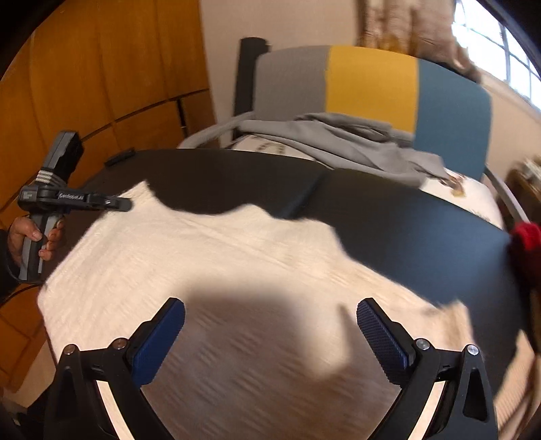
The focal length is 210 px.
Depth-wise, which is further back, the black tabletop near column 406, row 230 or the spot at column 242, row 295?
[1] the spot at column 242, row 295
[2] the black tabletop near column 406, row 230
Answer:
[2] the black tabletop near column 406, row 230
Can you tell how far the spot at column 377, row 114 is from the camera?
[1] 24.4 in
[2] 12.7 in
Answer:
[1] 24.4 in
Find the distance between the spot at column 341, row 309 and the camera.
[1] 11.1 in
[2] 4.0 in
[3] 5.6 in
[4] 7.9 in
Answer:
[3] 5.6 in
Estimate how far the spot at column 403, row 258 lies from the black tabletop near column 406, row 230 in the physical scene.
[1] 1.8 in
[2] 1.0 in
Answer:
[1] 1.8 in
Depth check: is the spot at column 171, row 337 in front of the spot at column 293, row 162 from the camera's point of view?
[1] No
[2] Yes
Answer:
[2] Yes
